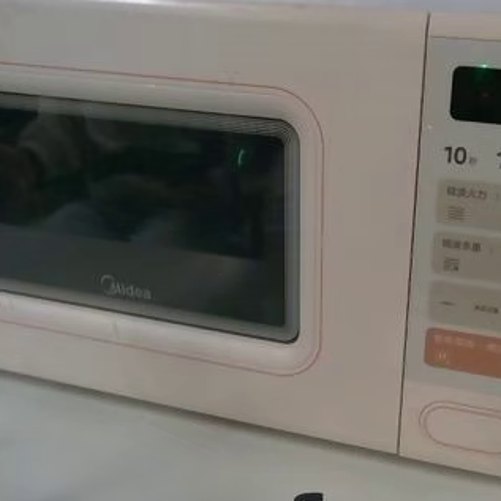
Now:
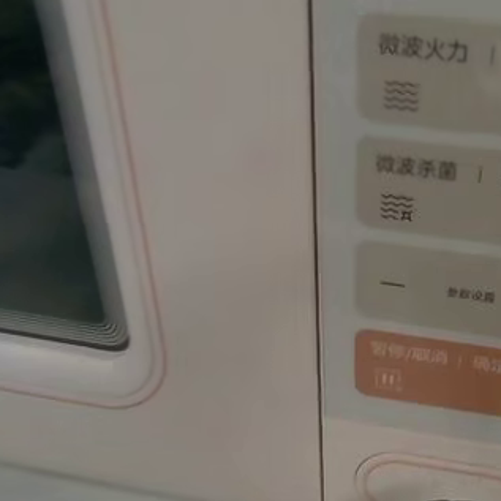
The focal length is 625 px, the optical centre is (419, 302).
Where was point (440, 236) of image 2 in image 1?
[472, 278]
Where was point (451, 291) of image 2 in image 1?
[476, 307]
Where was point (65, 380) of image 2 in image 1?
[257, 359]
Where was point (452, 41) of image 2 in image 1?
[479, 190]
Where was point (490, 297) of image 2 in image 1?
[496, 310]
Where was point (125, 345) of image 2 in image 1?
[295, 339]
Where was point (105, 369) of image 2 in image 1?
[282, 353]
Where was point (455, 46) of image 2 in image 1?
[480, 192]
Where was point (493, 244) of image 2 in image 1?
[497, 283]
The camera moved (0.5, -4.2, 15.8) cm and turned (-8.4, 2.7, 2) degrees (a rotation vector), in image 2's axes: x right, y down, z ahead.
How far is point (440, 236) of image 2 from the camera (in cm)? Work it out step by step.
Same point in image 1: (472, 278)
Lens distortion: small
Without the rotation = (472, 278) rotated by (8.4, -2.7, -2) degrees = (441, 184)
Shift in y = 184 − 236 = -52 px
Pixels from centre = 184 − 302 = -118 px
Depth = (focal length × move down − pixels from centre × move ahead) ÷ shift = (625 × (-4.2) − (-118) × 15.8) ÷ (-52) = (-2625 − (-1864.4)) ÷ (-52) = -760.6 ÷ (-52) = 14.6 cm
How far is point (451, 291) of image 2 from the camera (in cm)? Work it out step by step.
Same point in image 1: (476, 307)
Lens distortion: small
Without the rotation = (476, 307) rotated by (8.4, -2.7, -2) degrees = (445, 213)
Shift in y = 213 − 291 = -78 px
Pixels from centre = 213 − 302 = -89 px
Depth = (focal length × move down − pixels from centre × move ahead) ÷ shift = (625 × (-4.2) − (-89) × 15.8) ÷ (-78) = (-2625 − (-1406.2)) ÷ (-78) = -1218.8 ÷ (-78) = 15.6 cm
